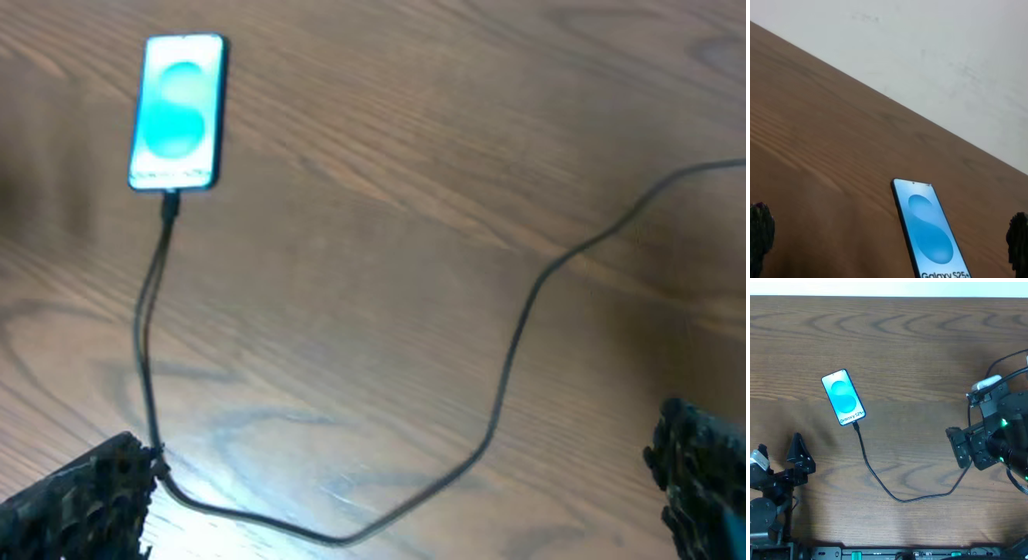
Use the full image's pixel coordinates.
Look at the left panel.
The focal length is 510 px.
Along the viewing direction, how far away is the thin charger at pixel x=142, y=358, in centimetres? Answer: It's about 40.0cm away.
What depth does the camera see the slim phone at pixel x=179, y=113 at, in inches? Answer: 17.6in or so.
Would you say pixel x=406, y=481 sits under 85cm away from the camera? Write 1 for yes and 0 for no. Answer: 1
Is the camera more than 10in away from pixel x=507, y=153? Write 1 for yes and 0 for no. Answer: 1
